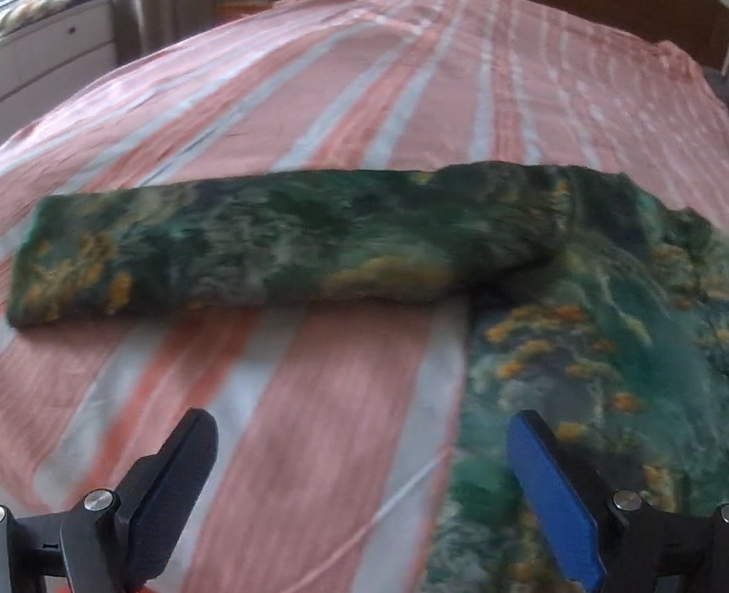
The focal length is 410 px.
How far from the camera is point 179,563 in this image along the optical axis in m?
0.166

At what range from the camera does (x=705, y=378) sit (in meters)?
0.258

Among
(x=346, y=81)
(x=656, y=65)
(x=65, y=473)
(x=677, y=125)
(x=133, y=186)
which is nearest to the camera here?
(x=65, y=473)

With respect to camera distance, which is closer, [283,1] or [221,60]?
[221,60]

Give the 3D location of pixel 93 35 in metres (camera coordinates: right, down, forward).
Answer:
(-1.170, -1.135, 1.240)

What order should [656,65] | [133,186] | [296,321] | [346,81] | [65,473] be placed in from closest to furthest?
[65,473]
[296,321]
[133,186]
[346,81]
[656,65]

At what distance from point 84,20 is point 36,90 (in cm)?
38.1

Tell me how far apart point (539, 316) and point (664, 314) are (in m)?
0.153

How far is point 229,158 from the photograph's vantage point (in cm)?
39.9

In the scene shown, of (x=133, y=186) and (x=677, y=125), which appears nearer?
(x=133, y=186)

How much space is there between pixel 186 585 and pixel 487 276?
0.273 metres

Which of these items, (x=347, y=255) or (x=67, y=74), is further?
(x=67, y=74)

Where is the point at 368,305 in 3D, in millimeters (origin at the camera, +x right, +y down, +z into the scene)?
(3, 6, 289)

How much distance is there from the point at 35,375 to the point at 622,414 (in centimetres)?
39.9

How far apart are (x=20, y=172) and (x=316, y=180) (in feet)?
1.304

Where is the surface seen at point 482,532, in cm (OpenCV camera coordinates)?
(5.8, 11.6, 17.5)

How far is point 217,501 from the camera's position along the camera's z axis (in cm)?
19.2

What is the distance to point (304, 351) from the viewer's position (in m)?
0.261

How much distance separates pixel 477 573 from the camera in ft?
0.534

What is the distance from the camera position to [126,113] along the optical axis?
0.471 metres

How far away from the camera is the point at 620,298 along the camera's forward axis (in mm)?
308

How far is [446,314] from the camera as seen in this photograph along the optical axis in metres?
0.292

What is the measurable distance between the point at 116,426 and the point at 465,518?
0.204 metres
